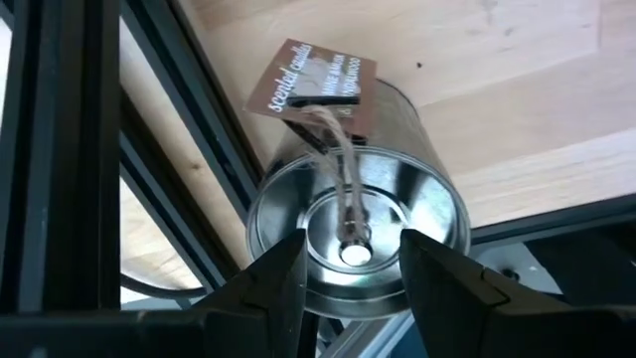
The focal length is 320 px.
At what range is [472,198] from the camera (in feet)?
0.657

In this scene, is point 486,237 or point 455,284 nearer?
point 455,284

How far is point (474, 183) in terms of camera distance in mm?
195

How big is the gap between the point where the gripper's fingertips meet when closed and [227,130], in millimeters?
106

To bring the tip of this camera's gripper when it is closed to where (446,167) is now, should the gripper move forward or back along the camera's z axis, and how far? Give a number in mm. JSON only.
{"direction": "forward", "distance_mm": 83}

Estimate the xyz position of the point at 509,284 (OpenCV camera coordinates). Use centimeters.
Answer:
(4.0, 2.1, 6.7)

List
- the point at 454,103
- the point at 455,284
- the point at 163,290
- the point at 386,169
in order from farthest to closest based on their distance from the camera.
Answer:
the point at 163,290
the point at 454,103
the point at 386,169
the point at 455,284

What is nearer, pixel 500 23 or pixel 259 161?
pixel 500 23

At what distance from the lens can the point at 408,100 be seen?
0.171m

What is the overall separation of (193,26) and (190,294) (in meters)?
0.199

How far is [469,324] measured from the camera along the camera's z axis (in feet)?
0.212

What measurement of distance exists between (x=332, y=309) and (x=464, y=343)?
0.204 feet

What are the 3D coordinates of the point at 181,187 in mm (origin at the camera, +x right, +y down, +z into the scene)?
(-91, 3, 211)

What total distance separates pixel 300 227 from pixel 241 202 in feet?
0.329

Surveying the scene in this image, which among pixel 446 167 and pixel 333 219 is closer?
pixel 333 219

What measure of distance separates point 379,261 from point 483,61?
0.117m

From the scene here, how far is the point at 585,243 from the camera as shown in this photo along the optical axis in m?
0.204

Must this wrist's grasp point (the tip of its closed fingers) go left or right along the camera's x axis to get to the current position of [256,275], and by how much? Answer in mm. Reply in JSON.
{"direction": "left", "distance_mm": 24}

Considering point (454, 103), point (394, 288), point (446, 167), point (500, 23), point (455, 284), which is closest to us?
point (455, 284)

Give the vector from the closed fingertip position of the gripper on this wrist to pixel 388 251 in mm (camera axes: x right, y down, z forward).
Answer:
(13, 5, 2)

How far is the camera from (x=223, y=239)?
23.1cm

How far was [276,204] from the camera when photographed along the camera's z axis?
0.109m

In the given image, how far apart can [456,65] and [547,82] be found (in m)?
0.046

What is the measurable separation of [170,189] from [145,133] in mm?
37

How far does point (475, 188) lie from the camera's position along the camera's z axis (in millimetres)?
197

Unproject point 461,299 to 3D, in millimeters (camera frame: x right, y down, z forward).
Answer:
(30, 25, 67)

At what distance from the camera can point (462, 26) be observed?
0.153 metres
